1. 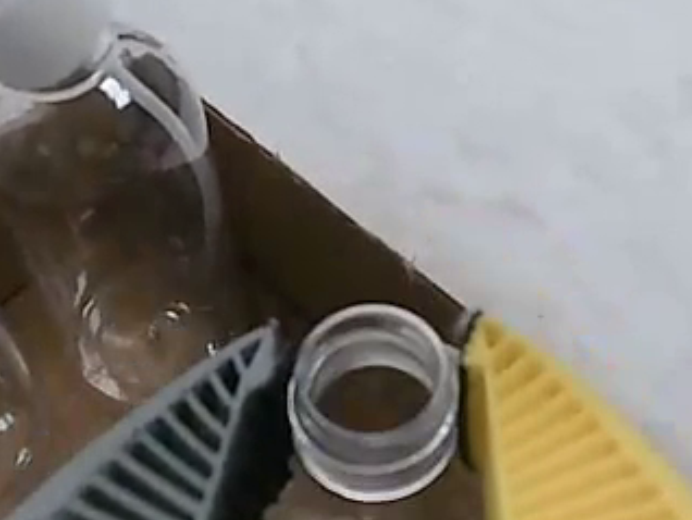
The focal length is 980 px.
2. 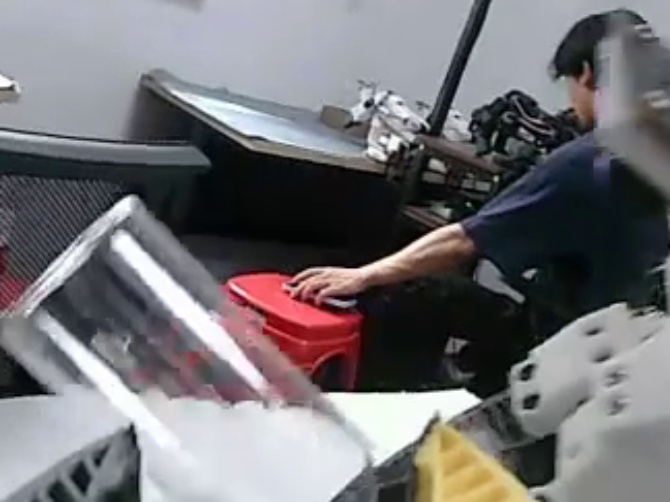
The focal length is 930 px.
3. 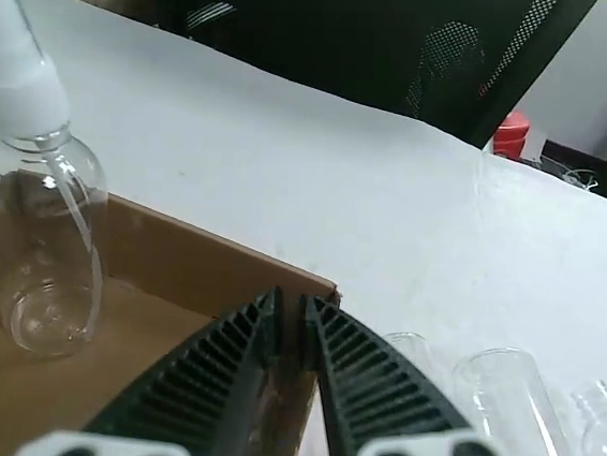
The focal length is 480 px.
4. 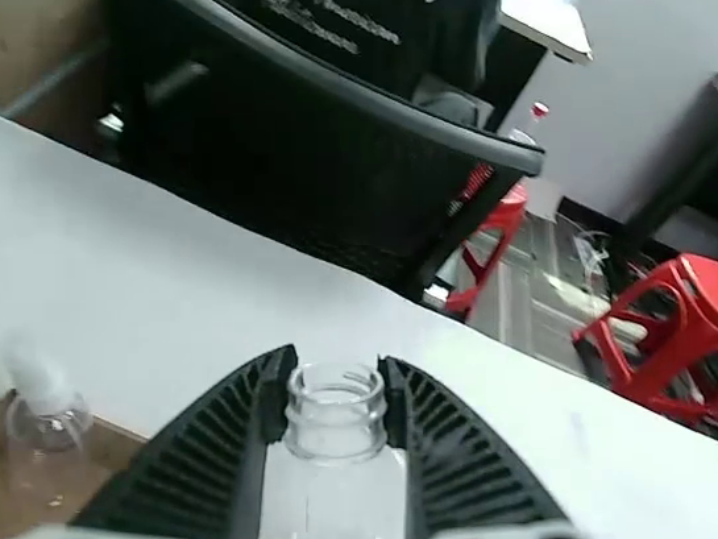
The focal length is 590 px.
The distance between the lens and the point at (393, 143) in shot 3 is 41.8 cm.
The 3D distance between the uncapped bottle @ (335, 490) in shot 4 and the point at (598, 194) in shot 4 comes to 238.1 cm.
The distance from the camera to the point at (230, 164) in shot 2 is 230.1 cm.
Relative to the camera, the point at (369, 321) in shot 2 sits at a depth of 193.8 cm.
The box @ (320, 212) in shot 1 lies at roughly 20.2 cm from the camera.
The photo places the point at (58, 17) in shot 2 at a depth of 238.0 cm.
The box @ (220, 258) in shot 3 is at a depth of 20.8 cm.
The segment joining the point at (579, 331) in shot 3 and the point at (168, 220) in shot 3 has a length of 26.4 cm.
